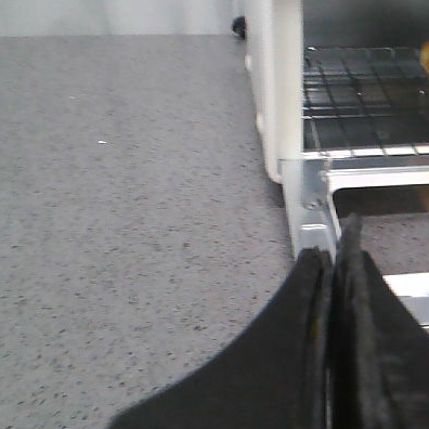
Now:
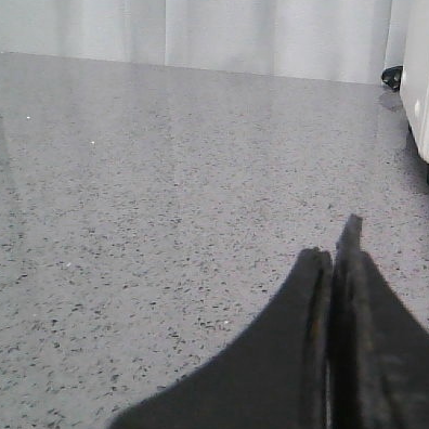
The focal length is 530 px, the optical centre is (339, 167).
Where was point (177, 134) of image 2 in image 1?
[1, 160]
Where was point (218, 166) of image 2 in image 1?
[54, 205]
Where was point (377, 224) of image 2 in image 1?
[229, 263]
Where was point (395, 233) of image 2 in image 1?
[248, 271]
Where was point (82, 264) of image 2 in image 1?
out of view
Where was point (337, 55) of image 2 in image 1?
[179, 6]
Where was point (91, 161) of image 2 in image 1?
out of view
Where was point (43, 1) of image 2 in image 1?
out of view
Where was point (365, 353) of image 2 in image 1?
on the gripper
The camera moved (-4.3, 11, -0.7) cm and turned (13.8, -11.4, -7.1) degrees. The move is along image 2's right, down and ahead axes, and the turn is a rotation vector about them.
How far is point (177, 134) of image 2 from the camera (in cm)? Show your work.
Same point in image 1: (1, 160)
Lens distortion: small
Corrected for the turn = (1, 160) rotated by (-13.8, 11.4, 7.1) degrees = (126, 251)
Parallax in y = 251 - 134 = 117 px
Pixels from centre = 251 - 167 = 84 px
Depth = (focal length · move down - pixels from centre · move ahead) / parallax = (530 · 11 - 84 · (-0.7)) / 117 = (5830 - (-58.8)) / 117 = 5888.8 / 117 = 50.3 cm
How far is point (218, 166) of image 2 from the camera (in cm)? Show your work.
Same point in image 1: (54, 205)
Lens distortion: small
Corrected for the turn = (54, 205) rotated by (-13.8, 11.4, 7.1) degrees = (161, 301)
Parallax in y = 301 - 166 = 135 px
Pixels from centre = 301 - 167 = 134 px
Depth = (focal length · move down - pixels from centre · move ahead) / parallax = (530 · 11 - 134 · (-0.7)) / 135 = (5830 - (-93.8)) / 135 = 5923.8 / 135 = 43.9 cm
